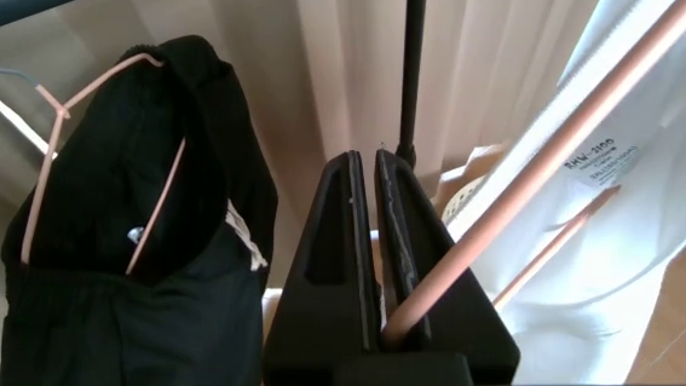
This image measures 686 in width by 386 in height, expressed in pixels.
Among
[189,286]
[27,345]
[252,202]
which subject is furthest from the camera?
[252,202]

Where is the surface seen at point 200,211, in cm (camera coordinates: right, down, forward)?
(-14.2, 1.8, 38.6)

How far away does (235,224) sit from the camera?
428 millimetres

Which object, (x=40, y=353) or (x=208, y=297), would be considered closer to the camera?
(x=40, y=353)

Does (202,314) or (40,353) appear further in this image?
(202,314)

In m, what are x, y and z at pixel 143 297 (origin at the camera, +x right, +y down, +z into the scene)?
(-0.166, 0.086, 0.323)

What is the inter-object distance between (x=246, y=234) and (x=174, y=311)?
134mm

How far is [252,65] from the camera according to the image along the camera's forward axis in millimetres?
636

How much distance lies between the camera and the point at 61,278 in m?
0.255

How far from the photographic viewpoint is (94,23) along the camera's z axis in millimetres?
456

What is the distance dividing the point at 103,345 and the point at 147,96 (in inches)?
8.56

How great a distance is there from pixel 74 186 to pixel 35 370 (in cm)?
13.3

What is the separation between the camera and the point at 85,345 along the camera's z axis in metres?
0.288

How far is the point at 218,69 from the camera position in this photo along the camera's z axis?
0.441 m

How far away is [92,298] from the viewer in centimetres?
28.0

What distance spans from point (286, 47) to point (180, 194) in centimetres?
35.4

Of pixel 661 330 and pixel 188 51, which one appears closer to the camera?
pixel 188 51

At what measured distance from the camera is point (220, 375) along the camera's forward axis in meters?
0.431

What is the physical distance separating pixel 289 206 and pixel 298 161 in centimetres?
15.7

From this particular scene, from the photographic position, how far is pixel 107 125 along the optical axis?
0.329 m

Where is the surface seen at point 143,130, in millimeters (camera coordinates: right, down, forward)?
(-188, -59, 364)

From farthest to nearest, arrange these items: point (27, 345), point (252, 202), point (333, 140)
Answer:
1. point (333, 140)
2. point (252, 202)
3. point (27, 345)

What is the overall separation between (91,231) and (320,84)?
0.505 meters
